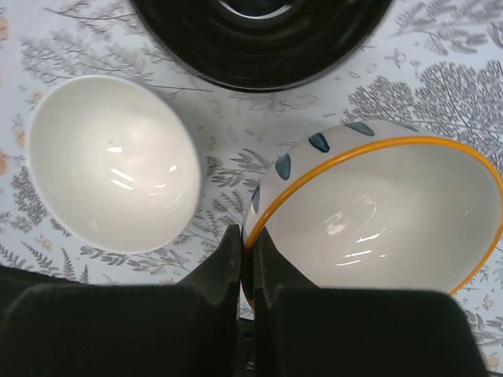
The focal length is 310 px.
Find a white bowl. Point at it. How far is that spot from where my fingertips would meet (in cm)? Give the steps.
Where the fingertips would meet: pixel (248, 231), depth: about 14.9 cm
White bowl: pixel (114, 161), depth: about 24.5 cm
Ahead = object depth - fingertip depth = 24.5 - 14.9 = 9.6 cm
Right of the fingertips: about -10.8 cm
Down from the fingertips: about -4.4 cm
Straight-line distance = sqrt(ahead^2 + right^2 + down^2) = sqrt(9.6^2 + (-10.8)^2 + (-4.4)^2) = 15.1 cm
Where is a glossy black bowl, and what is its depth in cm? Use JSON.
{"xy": [244, 45], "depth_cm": 15.1}
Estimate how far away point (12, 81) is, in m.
0.250
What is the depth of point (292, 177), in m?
0.113
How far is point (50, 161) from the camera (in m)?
0.210
